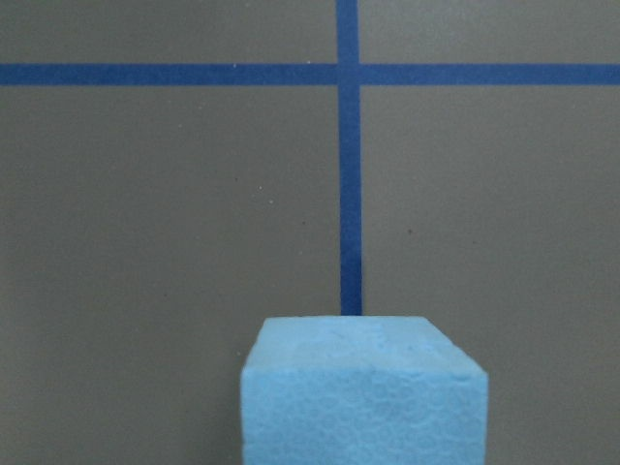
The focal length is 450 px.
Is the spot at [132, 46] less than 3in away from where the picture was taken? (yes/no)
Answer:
No
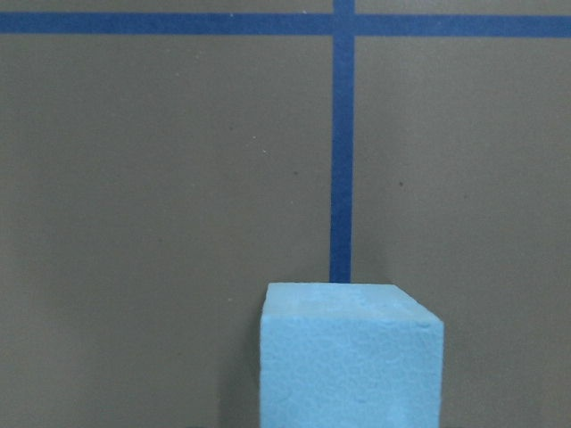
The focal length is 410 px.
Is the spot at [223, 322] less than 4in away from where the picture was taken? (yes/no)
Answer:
No
